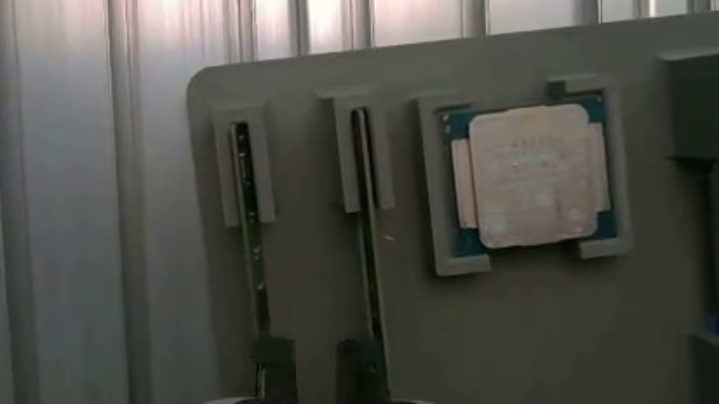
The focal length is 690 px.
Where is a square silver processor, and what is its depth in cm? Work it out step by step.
Pixel: (530, 166)
Endpoints: (454, 184), (605, 169)
Apparent size = sqrt((605 - 454)^2 + (184 - 169)^2) = 152 px
Actual size ≈ 4.9 cm
Depth = focal length * actual size / apparent size = 690 * 4.9 / 152 = 22.2 cm
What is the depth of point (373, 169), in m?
0.20
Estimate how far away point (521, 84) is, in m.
0.23
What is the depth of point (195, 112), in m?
0.23
